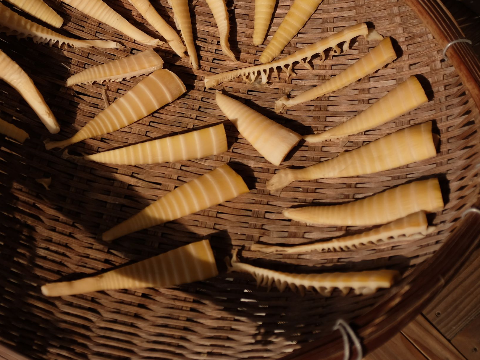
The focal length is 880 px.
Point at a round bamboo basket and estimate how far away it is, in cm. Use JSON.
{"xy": [35, 232], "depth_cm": 83.2}
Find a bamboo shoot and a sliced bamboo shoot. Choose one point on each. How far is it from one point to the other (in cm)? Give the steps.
Bamboo shoot: at (146, 271), depth ≈ 79.2 cm
Sliced bamboo shoot: at (360, 240), depth ≈ 77.1 cm
Difference in the image plane ≈ 19.0 cm
Depth difference = 79.2 - 77.1 = 2.1 cm
Total distance = √(difference in the image plane² + depth difference²) = √(19.0² + 2.1²) = 19.1 cm
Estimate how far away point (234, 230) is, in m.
0.85
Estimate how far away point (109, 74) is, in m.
0.89
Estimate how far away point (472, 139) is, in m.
0.77
